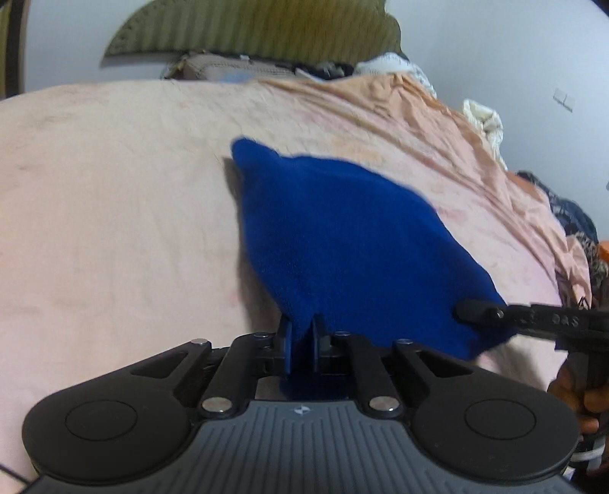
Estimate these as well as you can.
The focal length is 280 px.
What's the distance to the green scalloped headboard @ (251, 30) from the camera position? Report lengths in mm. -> 1077 millimeters, roughly.
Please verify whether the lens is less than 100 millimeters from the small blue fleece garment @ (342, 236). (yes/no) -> No
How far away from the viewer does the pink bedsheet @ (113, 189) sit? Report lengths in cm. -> Depth: 22.4 centimeters.
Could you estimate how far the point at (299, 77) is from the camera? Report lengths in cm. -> The depth is 103.5 centimeters.
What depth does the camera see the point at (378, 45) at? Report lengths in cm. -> About 148.9 centimeters.
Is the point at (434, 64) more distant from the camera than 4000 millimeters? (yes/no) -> No
